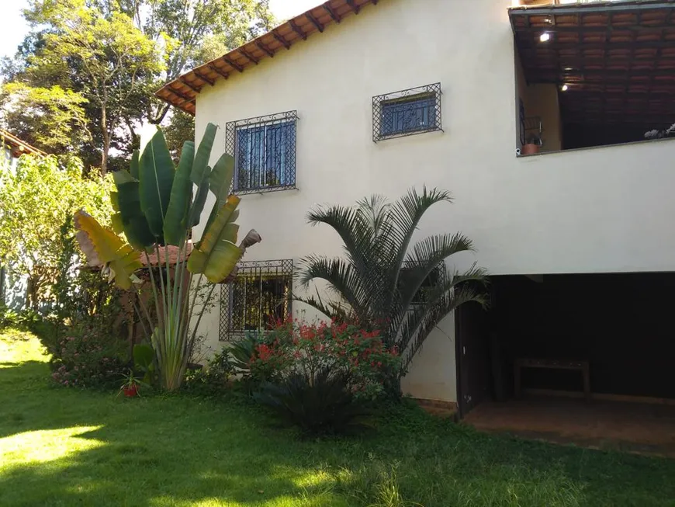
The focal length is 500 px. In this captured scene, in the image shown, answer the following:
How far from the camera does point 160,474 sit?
4.66 meters

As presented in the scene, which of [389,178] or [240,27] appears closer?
[389,178]

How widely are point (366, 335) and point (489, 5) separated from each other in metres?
5.48

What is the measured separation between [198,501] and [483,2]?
7798mm

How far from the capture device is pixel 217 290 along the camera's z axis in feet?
31.4

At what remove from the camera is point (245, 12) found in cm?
2366

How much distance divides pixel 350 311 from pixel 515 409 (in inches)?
144

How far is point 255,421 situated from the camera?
6734 millimetres

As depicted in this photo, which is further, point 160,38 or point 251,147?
point 160,38

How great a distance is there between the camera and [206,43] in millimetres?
21781

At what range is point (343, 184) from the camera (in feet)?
28.6

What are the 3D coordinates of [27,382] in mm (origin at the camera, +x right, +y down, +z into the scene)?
(-5613, 2332, 9008)

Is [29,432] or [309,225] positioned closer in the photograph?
[29,432]

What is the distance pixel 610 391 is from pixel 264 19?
2201 cm

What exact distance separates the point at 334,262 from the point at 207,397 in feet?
9.90

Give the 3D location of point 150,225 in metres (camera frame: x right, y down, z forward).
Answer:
(-2.98, -0.44, 7.91)

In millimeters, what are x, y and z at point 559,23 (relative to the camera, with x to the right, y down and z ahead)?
(3236, -3344, 7242)

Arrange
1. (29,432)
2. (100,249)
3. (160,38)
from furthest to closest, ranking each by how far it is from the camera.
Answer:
1. (160,38)
2. (100,249)
3. (29,432)

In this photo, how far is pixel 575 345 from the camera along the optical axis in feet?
32.9

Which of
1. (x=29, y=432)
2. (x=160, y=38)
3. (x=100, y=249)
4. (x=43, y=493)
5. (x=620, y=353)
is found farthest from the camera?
(x=160, y=38)

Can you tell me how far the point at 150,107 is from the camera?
2208 cm

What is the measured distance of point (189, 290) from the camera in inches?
330

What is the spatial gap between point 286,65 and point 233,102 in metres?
1.33
